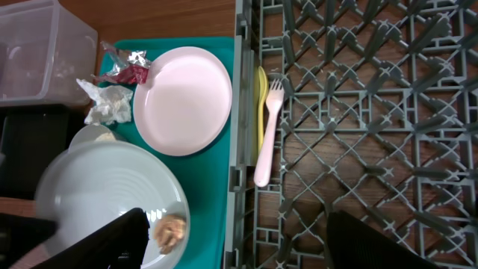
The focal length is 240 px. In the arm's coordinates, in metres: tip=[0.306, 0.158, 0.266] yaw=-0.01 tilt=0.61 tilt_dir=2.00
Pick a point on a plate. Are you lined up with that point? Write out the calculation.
Plate: at (183, 98)
Spot straight below the gripper: (290, 179)
Offset right in the image ≈ -0.180 m
Offset up in the image ≈ 0.134 m
Image right, in the arm's axes = (cos(yaw), sin(yaw)) = (cos(-0.01), sin(-0.01)) = (1.000, -0.010)
Image up, in the arm's axes = (-sin(yaw), cos(yaw)) = (0.010, 1.000)
Move = offset right * image right + offset up * image up = -0.180 * (1.000, -0.010) + 0.134 * (0.010, 1.000) = (-0.179, 0.136) m
New position = tip + move = (0.306, 0.158) + (-0.179, 0.136) = (0.127, 0.294) m
Distance to move = sqrt((-0.179)^2 + 0.136^2) = 0.225 m
Lined up (within 0.02 m)? 0.225 >= 0.02, so no
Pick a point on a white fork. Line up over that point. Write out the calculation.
White fork: at (274, 100)
Spot straight below the gripper: (290, 179)
Offset right in the image ≈ -0.018 m
Offset up in the image ≈ 0.111 m
Image right, in the arm's axes = (cos(yaw), sin(yaw)) = (cos(-0.01), sin(-0.01)) = (1.000, -0.010)
Image up, in the arm's axes = (-sin(yaw), cos(yaw)) = (0.010, 1.000)
Move = offset right * image right + offset up * image up = -0.018 * (1.000, -0.010) + 0.111 * (0.010, 1.000) = (-0.017, 0.111) m
New position = tip + move = (0.306, 0.158) + (-0.017, 0.111) = (0.289, 0.269) m
Distance to move = sqrt((-0.017)^2 + 0.111^2) = 0.112 m
Already lined up (within 0.02 m)? 0.112 >= 0.02, so no
